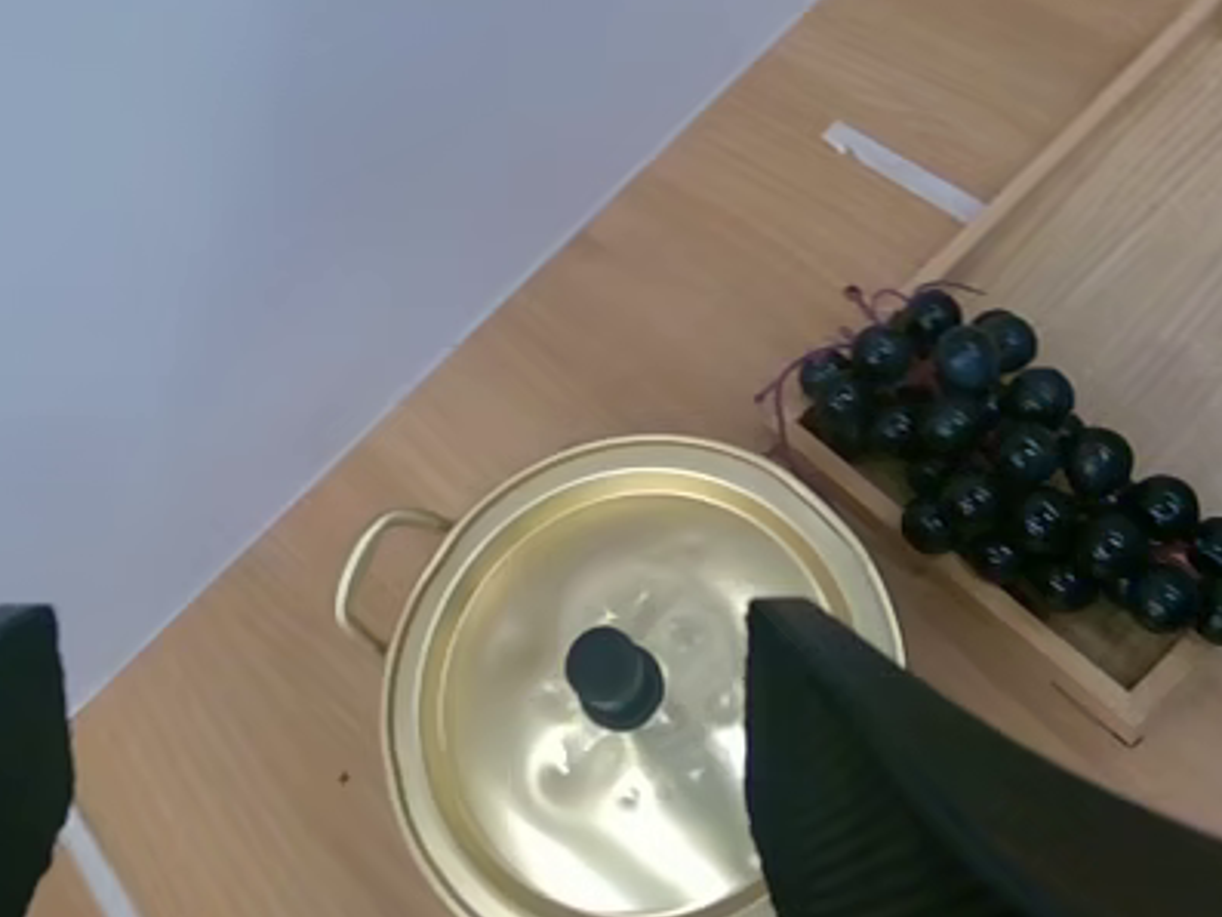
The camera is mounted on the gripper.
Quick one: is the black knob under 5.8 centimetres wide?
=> Yes.
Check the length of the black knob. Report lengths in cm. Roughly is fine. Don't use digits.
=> Three centimetres.
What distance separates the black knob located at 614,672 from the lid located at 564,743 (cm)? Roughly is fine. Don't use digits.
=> Four centimetres.
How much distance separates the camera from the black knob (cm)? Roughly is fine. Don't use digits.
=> Thirty-five centimetres.
